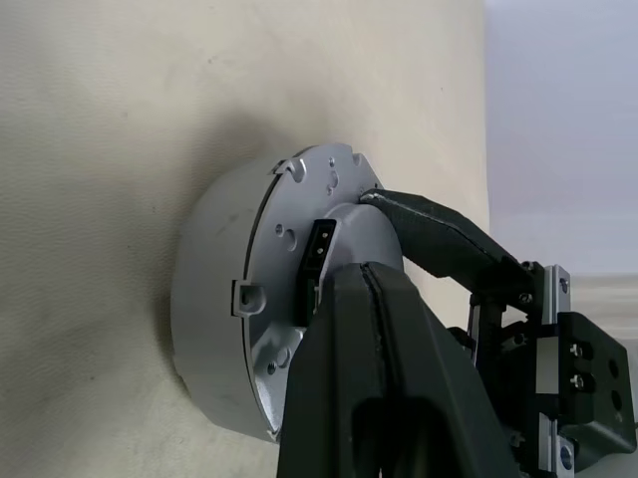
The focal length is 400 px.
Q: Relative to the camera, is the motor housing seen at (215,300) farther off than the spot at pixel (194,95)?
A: No.
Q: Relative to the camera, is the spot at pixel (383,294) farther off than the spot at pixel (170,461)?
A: No.
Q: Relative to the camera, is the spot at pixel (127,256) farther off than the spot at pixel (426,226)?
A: No.
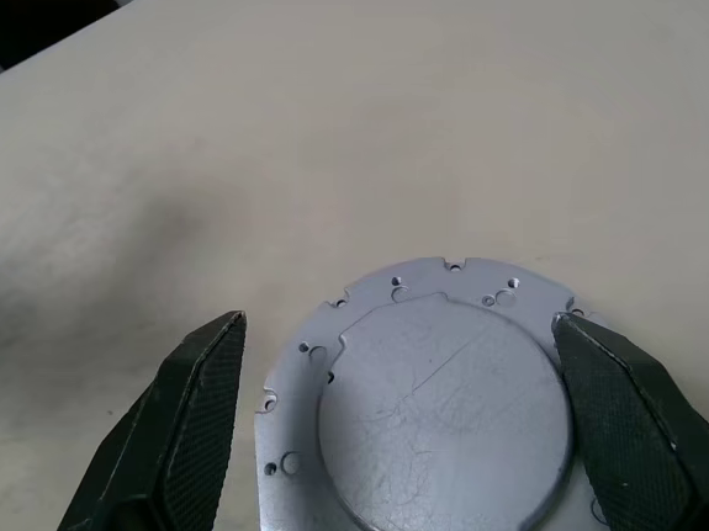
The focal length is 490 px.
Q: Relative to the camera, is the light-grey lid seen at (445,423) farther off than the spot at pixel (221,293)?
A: No.
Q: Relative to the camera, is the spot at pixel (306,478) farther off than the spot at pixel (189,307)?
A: No.
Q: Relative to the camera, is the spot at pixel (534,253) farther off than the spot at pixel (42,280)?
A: No.
